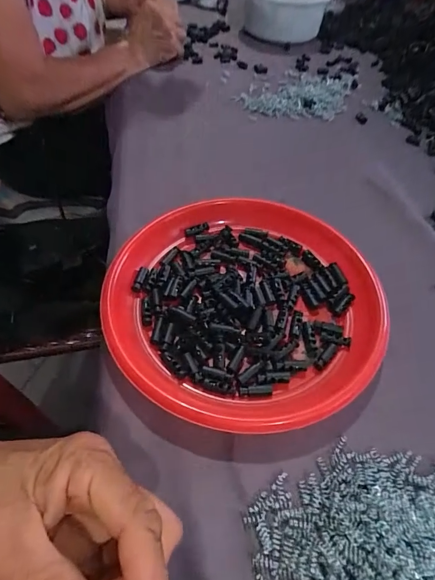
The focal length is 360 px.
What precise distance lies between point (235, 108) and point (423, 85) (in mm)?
292

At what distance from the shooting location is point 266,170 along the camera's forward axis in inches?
26.86

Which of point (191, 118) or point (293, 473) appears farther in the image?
point (191, 118)

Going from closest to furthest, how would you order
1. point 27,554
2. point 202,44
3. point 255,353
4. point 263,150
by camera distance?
point 27,554, point 255,353, point 263,150, point 202,44

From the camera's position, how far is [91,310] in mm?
522

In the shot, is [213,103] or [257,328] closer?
[257,328]

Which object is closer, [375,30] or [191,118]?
[191,118]

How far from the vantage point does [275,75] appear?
0.62 metres

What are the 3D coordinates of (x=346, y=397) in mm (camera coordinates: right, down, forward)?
(89, 75, 250)

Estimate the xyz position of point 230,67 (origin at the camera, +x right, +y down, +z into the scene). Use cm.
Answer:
(2.3, -38.3, 63.0)

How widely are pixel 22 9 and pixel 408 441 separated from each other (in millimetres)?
601

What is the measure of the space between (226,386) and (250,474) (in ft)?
0.20

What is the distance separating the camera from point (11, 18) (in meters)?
0.43

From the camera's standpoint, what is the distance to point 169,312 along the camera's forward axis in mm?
301

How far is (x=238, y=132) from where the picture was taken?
0.57 meters

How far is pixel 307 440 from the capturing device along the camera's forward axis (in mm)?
254

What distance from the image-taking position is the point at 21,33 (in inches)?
17.48

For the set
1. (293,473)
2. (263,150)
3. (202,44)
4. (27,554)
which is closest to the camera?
(27,554)

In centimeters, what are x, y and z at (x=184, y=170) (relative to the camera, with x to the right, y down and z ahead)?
(-6.3, -22.7, 69.6)

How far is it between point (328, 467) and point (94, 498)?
0.16m

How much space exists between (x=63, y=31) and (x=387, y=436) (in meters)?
0.67

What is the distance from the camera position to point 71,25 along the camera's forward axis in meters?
0.55

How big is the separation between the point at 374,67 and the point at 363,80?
7.2 cm
